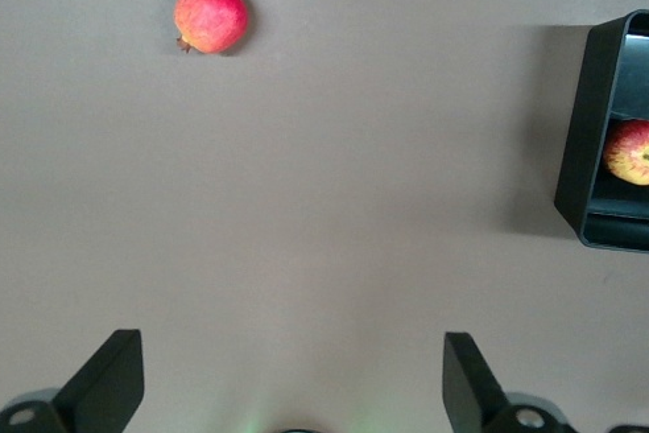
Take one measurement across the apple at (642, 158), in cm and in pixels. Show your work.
Physical size ≈ 7.2 cm
Endpoints: (642, 119), (642, 185)
Size in pixels = 185 - 119 = 66 px
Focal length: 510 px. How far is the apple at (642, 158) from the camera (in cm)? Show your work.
Depth = focal length * physical size / size in pixels = 510 * 7.2 / 66 = 55.6 cm
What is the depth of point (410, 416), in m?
0.713
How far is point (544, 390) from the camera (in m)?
0.689
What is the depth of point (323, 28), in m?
0.603
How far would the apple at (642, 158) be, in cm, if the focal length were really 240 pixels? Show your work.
Depth = focal length * physical size / size in pixels = 240 * 7.2 / 66 = 26.2 cm
